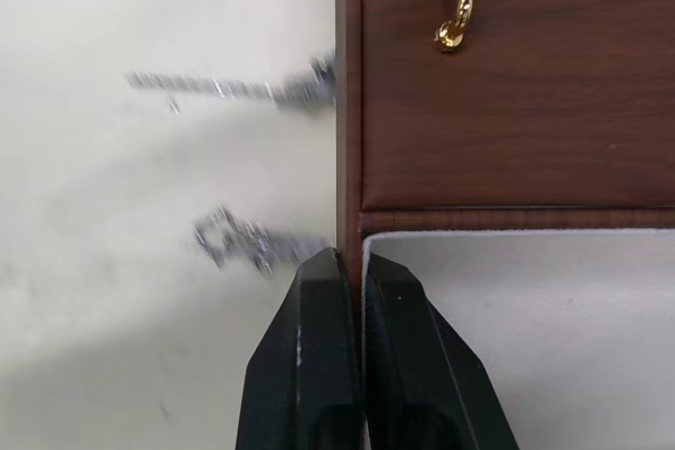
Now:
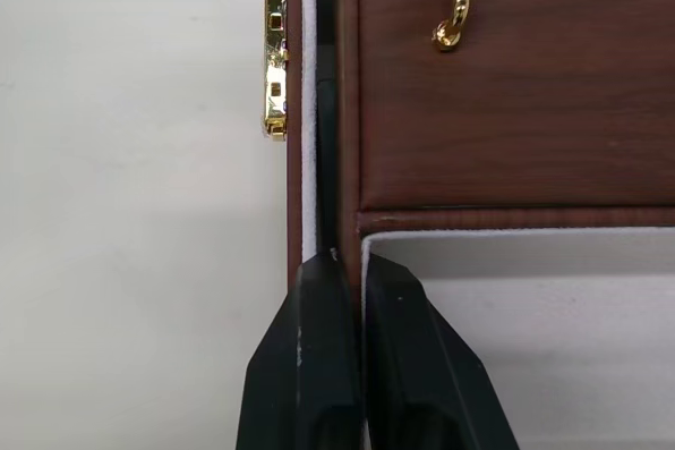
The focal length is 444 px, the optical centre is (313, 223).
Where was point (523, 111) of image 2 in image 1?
moved
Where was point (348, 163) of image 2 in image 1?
moved
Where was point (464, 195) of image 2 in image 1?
moved
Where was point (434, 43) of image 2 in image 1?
moved
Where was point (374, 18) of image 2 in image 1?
moved
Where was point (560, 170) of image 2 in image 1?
moved
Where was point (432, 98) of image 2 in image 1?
moved
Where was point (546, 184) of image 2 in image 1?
moved
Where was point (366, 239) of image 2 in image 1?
moved
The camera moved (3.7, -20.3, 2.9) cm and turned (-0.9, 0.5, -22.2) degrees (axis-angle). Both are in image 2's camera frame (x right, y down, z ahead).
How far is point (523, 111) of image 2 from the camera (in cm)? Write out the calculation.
In image 1: it moved, so can't triangulate
Estimated depth ≈ 8.5 cm
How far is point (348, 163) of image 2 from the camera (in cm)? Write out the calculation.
In image 1: it moved, so can't triangulate
Estimated depth ≈ 8.4 cm
